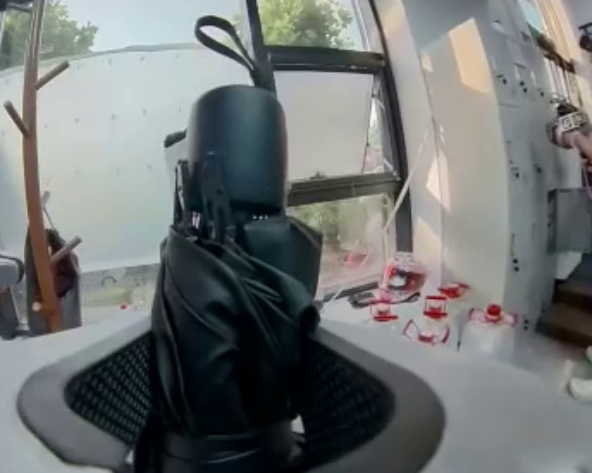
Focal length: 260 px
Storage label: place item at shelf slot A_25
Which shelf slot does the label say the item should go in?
Shelf slot A_25
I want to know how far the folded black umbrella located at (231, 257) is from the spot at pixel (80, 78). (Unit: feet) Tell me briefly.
Looks like 5.4 ft.
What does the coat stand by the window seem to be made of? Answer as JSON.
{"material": "wood"}
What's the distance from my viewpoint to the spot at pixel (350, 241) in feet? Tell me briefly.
Somewhere near 6.2 ft.
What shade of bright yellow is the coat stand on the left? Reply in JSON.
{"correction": "The coat stand on the left is not bright yellow; it is brown."}
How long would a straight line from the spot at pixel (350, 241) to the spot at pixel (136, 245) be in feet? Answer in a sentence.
They're about 4.6 ft apart.
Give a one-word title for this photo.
Umbrella
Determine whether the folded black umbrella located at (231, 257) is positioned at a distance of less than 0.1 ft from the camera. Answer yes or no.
No.
